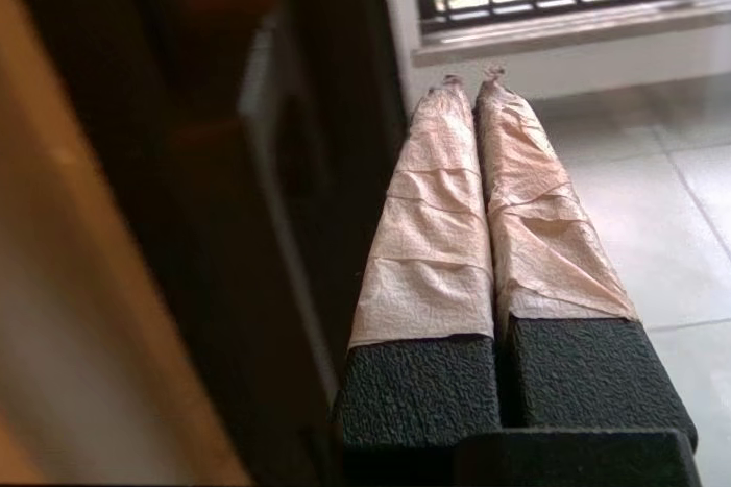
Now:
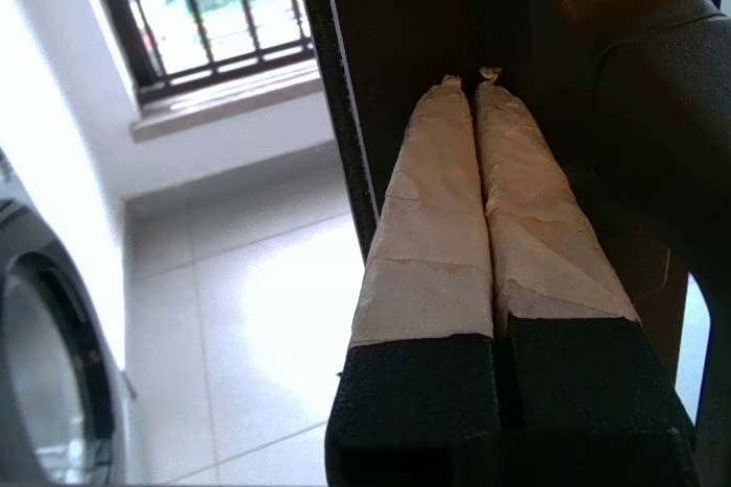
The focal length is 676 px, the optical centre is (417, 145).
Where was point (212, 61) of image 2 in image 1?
[491, 2]
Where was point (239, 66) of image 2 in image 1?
[513, 10]
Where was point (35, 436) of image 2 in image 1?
hidden
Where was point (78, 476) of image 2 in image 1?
hidden
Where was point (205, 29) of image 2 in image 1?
out of view
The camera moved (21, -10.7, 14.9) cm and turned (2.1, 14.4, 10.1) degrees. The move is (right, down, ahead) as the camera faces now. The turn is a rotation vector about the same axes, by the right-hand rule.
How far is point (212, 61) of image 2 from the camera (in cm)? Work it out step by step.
In image 1: (491, 2)
Lens distortion: small
Corrected for the turn = (491, 2) rotated by (-2.1, -14.4, -10.1) degrees = (297, 31)
Disparity in x = 297 − 212 = 85 px
Pixels from centre = 297 − 417 = -120 px
Depth = (focal length × move right − pixels from centre × move ahead) / disparity = (676 × 21 − (-120) × 14.9) / 85 = (14196 − (-1788)) / 85 = 15984 / 85 = 188.0 cm
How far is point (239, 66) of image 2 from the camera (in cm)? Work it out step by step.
In image 1: (513, 10)
Lens distortion: small
Corrected for the turn = (513, 10) rotated by (-2.1, -14.4, -10.1) degrees = (320, 36)
Disparity in x = 320 − 239 = 81 px
Pixels from centre = 320 − 417 = -97 px
Depth = (focal length × move right − pixels from centre × move ahead) / disparity = (676 × 21 − (-97) × 14.9) / 81 = (14196 − (-1445.3)) / 81 = 15641.3 / 81 = 193.1 cm
